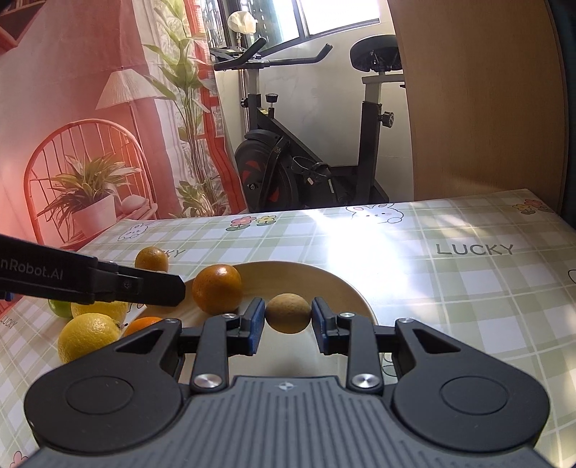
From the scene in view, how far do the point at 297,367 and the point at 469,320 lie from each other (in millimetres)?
129

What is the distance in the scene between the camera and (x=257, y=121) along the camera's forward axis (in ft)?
3.777

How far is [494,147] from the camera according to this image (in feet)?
1.101

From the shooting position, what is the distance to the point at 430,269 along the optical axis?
0.219 m

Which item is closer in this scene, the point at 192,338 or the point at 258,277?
the point at 192,338

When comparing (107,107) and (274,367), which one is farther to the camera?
(107,107)

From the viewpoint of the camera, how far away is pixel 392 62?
63.2 centimetres

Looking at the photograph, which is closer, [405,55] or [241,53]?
[405,55]

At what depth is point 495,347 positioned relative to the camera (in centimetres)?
12.7

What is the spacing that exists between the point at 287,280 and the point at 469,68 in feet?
1.445

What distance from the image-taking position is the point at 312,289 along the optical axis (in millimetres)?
209

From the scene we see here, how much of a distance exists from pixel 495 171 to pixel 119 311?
1.890ft

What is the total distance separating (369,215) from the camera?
34.5cm

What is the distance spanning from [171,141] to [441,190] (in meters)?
0.850

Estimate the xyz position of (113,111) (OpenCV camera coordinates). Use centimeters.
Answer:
(-52.0, -38.1, 62.5)

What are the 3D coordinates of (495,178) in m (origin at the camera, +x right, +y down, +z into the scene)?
(0.370, -0.104, 0.359)

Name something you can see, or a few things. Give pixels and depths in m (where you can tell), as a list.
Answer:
- small orange fruit [144,323]
- exercise bike [305,151]
- lemon [89,336]: 0.155 m
- beige plate [335,284]: 0.195 m
- green fruit [61,309]: 0.239 m

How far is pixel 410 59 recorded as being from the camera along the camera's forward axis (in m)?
0.362
